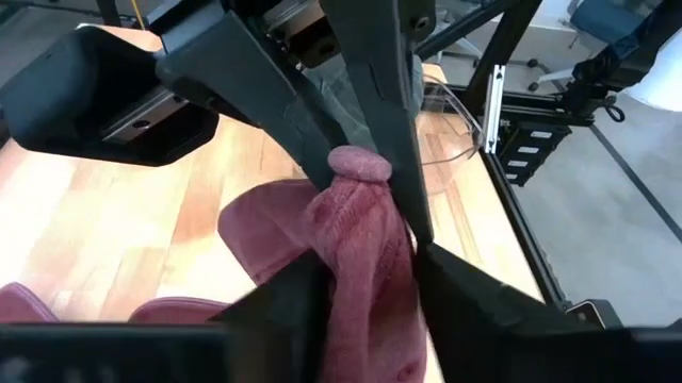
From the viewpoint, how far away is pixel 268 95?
0.321 ft

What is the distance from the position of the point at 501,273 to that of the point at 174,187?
0.45 meters

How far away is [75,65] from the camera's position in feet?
0.33

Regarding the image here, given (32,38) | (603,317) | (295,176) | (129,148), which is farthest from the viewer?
(32,38)

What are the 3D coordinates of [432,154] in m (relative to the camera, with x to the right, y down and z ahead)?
(0.151, -0.071, 0.593)

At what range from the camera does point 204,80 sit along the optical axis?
0.315ft

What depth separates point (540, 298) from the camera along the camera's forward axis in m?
0.45

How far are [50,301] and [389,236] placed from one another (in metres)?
0.42

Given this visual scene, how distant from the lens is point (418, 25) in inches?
4.65

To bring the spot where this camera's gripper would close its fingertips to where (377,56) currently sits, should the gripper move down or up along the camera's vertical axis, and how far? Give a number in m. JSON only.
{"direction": "up", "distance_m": 0.056}

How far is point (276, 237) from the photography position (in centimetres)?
11.6

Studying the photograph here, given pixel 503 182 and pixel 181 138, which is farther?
pixel 503 182

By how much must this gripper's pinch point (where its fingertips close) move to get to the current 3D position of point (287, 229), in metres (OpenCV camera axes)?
(-0.029, -0.008, 0.005)

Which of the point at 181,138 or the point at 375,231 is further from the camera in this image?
the point at 181,138

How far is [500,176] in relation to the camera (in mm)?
585

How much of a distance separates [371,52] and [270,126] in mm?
35

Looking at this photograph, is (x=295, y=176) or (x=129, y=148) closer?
(x=129, y=148)

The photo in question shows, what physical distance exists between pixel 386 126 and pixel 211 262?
367 mm

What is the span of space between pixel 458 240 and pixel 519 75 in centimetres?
258.8

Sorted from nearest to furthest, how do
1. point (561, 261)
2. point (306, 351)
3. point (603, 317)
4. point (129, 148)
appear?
point (306, 351)
point (129, 148)
point (603, 317)
point (561, 261)

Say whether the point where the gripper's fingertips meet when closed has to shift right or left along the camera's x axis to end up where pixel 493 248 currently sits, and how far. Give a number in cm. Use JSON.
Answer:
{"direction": "right", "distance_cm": 20.2}

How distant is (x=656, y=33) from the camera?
1.815ft

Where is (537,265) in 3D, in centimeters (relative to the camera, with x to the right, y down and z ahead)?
(27.0, 9.7, 47.7)

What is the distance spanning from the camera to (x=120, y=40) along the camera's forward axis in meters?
0.11

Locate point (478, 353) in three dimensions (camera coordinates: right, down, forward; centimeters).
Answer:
(2.6, 3.0, 6.6)

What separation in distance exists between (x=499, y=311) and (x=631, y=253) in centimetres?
214.0

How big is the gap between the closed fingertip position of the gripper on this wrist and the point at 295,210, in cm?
3.0
